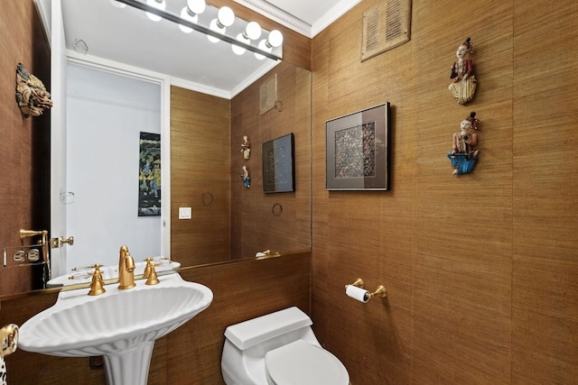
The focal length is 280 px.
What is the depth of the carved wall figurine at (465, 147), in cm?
107.6
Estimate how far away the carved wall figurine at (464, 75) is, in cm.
108.7
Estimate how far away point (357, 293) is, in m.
1.373
